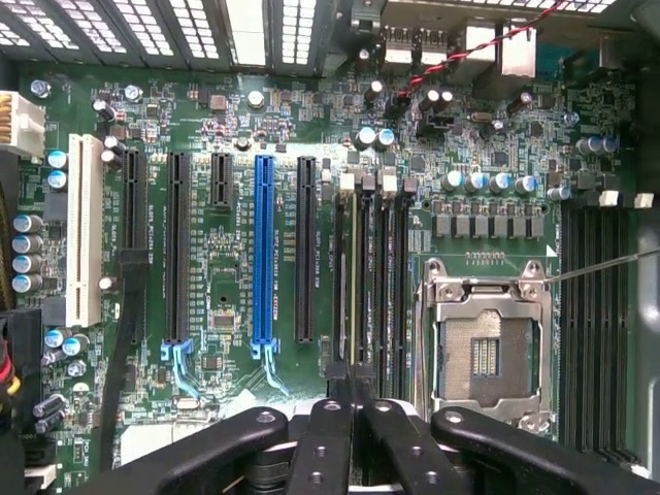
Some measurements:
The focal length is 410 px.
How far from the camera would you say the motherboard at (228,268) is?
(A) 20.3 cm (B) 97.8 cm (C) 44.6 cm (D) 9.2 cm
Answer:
A
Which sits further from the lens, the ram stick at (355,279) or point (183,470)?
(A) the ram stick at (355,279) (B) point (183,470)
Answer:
A
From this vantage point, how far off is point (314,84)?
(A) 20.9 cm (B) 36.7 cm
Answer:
A
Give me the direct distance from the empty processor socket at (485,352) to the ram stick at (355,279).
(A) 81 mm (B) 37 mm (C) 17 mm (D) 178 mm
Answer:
A
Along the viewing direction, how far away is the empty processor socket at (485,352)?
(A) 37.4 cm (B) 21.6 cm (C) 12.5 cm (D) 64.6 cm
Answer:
B
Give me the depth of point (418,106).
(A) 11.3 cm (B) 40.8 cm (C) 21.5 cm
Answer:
C
